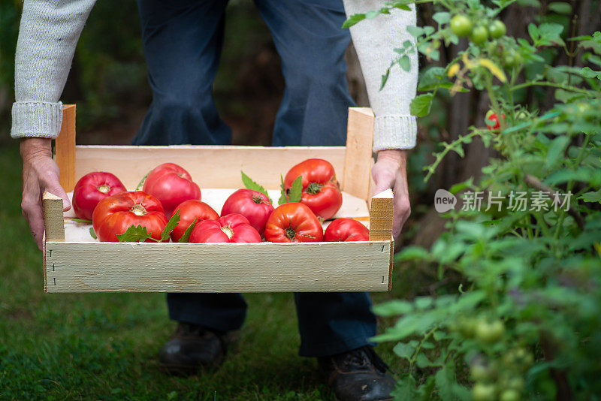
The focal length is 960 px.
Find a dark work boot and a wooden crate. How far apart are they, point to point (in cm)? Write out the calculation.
Dark work boot: at (193, 350), depth ≈ 170.3 cm
Wooden crate: at (218, 258), depth ≈ 125.6 cm
Offset across the image ≈ 20.8 cm
Depth offset = 170.3 - 125.6 = 44.7 cm
Distance = √(offset across the image² + depth offset²) = √(20.8² + 44.7²) = 49.3 cm
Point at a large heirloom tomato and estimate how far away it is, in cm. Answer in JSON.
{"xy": [128, 215], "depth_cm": 132.0}
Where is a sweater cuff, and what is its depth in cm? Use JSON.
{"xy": [36, 119], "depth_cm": 141.0}
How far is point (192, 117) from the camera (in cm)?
168.0
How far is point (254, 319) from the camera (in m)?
1.959
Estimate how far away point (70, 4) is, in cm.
142.6
